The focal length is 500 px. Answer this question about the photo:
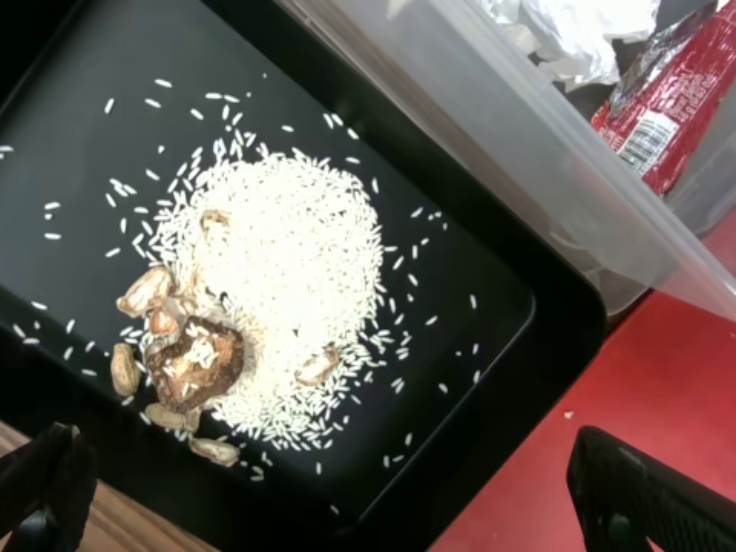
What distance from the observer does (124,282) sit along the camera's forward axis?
21.4 centimetres

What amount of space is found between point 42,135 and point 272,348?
0.438 ft

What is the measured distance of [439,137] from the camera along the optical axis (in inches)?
8.71

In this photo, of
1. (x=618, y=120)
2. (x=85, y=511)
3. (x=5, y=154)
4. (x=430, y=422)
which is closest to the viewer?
(x=85, y=511)

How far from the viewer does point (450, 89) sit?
20.8cm

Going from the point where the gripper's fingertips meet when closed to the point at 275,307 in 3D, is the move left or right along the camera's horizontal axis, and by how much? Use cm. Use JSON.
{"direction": "left", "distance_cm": 3.4}

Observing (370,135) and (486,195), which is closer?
(486,195)

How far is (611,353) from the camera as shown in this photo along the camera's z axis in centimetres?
26.8

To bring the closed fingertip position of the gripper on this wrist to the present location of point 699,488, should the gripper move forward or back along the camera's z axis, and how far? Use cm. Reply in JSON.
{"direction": "back", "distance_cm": 2.3}

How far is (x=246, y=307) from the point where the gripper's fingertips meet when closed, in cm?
13.2

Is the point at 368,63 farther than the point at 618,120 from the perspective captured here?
No

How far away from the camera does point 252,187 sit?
216 millimetres

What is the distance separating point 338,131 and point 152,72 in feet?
0.268

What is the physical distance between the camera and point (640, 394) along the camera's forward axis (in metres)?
0.276

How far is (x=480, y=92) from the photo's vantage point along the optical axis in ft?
0.551

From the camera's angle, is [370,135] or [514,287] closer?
[370,135]

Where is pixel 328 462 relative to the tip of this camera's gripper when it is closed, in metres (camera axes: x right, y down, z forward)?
(-0.012, 0.060, 0.155)

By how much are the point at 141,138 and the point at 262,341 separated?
102mm

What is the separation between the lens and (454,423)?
255 mm

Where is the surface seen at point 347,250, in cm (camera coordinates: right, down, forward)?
(-1.0, -1.2, 22.9)

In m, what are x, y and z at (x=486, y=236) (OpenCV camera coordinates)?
(0.055, -0.018, 0.236)

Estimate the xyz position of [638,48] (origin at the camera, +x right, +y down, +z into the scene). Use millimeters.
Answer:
(120, -101, 229)

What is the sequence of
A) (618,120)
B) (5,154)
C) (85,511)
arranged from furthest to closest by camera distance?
(618,120) → (5,154) → (85,511)

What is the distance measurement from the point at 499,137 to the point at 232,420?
0.175 m

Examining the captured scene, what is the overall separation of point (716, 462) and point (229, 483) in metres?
0.271

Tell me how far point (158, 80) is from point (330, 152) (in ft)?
0.257

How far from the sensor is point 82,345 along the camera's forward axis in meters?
0.216
